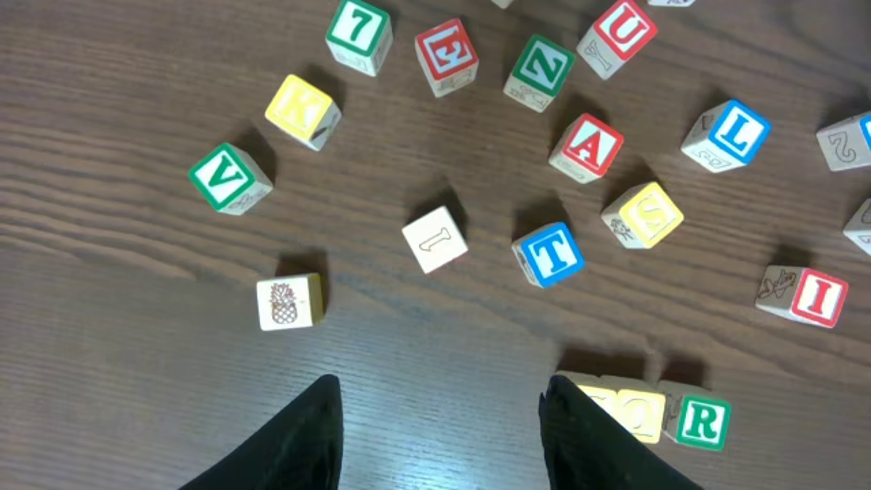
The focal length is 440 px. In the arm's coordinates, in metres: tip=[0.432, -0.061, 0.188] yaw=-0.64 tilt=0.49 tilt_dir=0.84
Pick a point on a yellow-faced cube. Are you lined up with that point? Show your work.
Yellow-faced cube: pixel (304, 113)
Spot straight below the gripper: (421, 307)
Error right in the image ≈ -0.071 m
Error up in the image ≈ 0.115 m
Image right, in the arm's axes = (cos(yaw), sin(yaw)) = (cos(-0.64), sin(-0.64)) = (0.802, -0.597)
Image up, in the arm's axes = (-sin(yaw), cos(yaw)) = (0.597, 0.802)
Move = error right * image right + error up * image up = -0.071 * (0.802, -0.597) + 0.115 * (0.597, 0.802) = (0.012, 0.135) m
Target = tip + move = (0.432, -0.061) + (0.012, 0.135) = (0.444, 0.074) m
Length of the move = sqrt(0.012^2 + 0.135^2) = 0.136 m
Lined up (within 0.02 m)? 0.136 >= 0.02, so no
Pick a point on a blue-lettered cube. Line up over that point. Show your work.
Blue-lettered cube: pixel (549, 256)
Spot straight below the gripper: (421, 307)
Error right in the image ≈ 0.074 m
Error up in the image ≈ 0.034 m
Image right, in the arm's axes = (cos(yaw), sin(yaw)) = (cos(-0.64), sin(-0.64)) = (0.802, -0.597)
Image up, in the arm's axes = (-sin(yaw), cos(yaw)) = (0.597, 0.802)
Move = error right * image right + error up * image up = 0.074 * (0.802, -0.597) + 0.034 * (0.597, 0.802) = (0.080, -0.017) m
Target = tip + move = (0.432, -0.061) + (0.080, -0.017) = (0.512, -0.078) m
Length of the move = sqrt(0.080^2 + (-0.017)^2) = 0.082 m
Lined up already (within 0.02 m)? 0.082 >= 0.02, so no
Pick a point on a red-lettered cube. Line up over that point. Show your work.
Red-lettered cube: pixel (442, 45)
Spot straight below the gripper: (421, 307)
Error right in the image ≈ 0.010 m
Error up in the image ≈ 0.158 m
Image right, in the arm's axes = (cos(yaw), sin(yaw)) = (cos(-0.64), sin(-0.64)) = (0.802, -0.597)
Image up, in the arm's axes = (-sin(yaw), cos(yaw)) = (0.597, 0.802)
Move = error right * image right + error up * image up = 0.010 * (0.802, -0.597) + 0.158 * (0.597, 0.802) = (0.102, 0.121) m
Target = tip + move = (0.432, -0.061) + (0.102, 0.121) = (0.534, 0.060) m
Length of the move = sqrt(0.102^2 + 0.121^2) = 0.158 m
Lined up already (within 0.02 m)? 0.158 >= 0.02, so no
